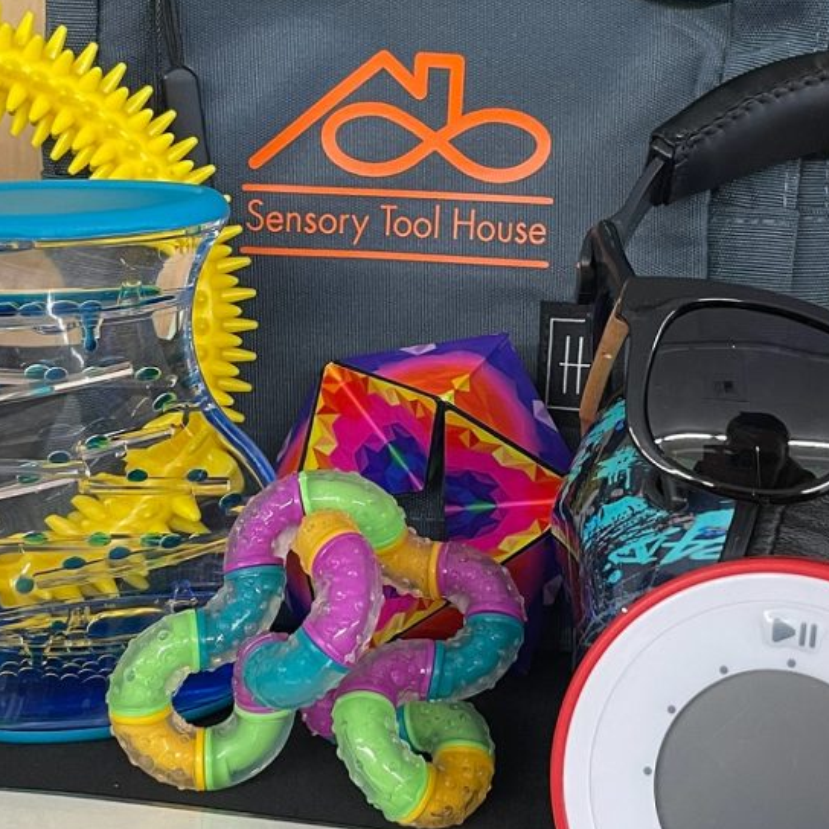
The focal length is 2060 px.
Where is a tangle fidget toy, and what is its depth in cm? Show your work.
Position in the image: (328, 656)
Opposite edges: (113, 674), (518, 646)
Span in the image = √((518 - 113)² + (674 - 646)²) = 406 px
Actual span ≈ 8.9 cm
Depth = focal length · actual span / span in the image = 2060 · 8.9 / 406 = 45.2 cm
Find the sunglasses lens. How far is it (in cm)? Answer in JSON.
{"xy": [759, 398], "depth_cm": 43.6}
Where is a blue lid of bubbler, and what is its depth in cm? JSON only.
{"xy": [49, 209], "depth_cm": 45.8}
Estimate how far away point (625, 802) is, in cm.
39.9
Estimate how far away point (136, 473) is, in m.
0.50
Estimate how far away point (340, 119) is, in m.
0.56
